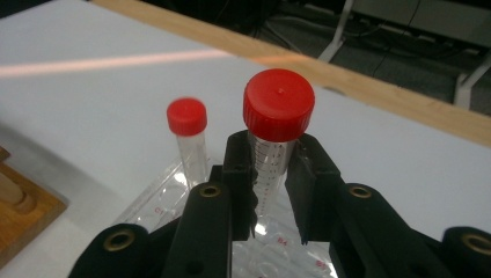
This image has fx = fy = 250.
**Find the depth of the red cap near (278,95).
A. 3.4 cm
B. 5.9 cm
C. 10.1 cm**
B. 5.9 cm

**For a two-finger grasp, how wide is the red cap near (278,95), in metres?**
0.016 m

